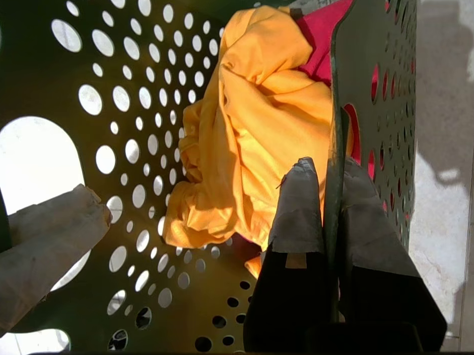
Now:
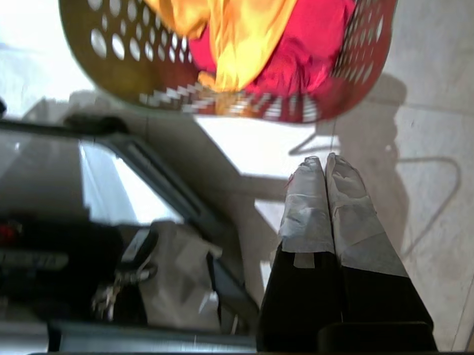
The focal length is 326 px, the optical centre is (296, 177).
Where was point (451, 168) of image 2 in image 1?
out of view
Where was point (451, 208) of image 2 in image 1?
out of view
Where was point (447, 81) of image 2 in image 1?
out of view
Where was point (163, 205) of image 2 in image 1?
out of view
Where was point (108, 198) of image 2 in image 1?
out of view
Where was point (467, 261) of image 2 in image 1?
out of view
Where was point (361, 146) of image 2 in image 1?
out of view
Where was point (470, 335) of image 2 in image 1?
out of view
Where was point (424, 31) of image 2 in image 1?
out of view
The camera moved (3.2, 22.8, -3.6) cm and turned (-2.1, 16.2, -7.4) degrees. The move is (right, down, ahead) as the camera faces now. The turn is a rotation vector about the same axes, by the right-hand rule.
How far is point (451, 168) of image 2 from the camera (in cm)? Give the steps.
Same point in image 1: out of view, so can't triangulate
Depth by eye ≈ 61.1 cm
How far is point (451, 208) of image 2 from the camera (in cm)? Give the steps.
Same point in image 1: out of view, so can't triangulate
Depth by eye ≈ 63.3 cm
